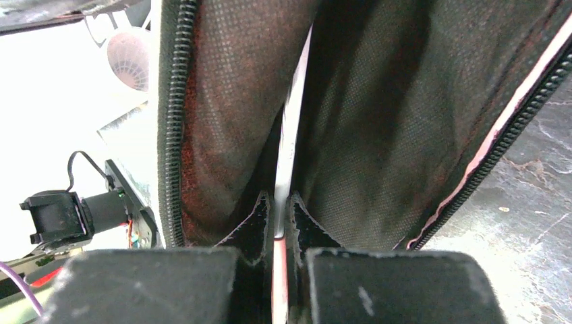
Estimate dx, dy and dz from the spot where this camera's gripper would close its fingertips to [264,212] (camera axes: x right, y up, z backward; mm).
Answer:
(-6, -2, 40)

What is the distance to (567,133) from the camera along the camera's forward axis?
11.2cm

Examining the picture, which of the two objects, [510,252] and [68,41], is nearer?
[510,252]

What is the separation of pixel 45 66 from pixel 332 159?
683mm

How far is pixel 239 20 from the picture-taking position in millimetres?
89

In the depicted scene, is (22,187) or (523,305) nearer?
(523,305)

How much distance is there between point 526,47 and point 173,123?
0.407ft

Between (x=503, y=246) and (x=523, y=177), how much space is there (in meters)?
0.03

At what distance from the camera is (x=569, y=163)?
114 mm

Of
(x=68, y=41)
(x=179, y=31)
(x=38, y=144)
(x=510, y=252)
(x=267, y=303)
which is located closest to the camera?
(x=267, y=303)

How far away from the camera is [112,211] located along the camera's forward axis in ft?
1.55

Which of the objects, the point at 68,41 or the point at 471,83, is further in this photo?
the point at 68,41

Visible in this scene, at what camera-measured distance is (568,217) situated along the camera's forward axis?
0.12 metres

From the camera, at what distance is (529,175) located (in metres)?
0.12

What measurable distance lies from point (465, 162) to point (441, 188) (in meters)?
0.02

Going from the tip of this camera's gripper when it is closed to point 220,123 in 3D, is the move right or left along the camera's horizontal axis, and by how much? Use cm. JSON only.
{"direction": "left", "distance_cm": 2.2}

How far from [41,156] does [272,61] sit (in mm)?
799

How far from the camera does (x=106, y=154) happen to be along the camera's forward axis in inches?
22.01

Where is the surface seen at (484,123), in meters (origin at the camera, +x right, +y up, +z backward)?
(0.079, 0.015, -0.114)

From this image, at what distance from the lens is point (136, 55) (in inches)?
11.39

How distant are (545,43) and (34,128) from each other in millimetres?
827

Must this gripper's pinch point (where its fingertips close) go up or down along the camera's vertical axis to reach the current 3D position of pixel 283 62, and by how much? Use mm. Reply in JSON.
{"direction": "up", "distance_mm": 54}

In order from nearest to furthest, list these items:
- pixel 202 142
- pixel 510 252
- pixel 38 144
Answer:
1. pixel 202 142
2. pixel 510 252
3. pixel 38 144

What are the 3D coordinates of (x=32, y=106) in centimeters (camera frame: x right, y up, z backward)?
(-52.5, 11.8, -60.3)

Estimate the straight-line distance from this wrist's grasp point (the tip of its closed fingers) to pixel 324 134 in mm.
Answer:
40

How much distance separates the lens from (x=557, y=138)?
0.376 ft

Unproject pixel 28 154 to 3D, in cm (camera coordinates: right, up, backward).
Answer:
(-57.6, 2.0, -65.1)
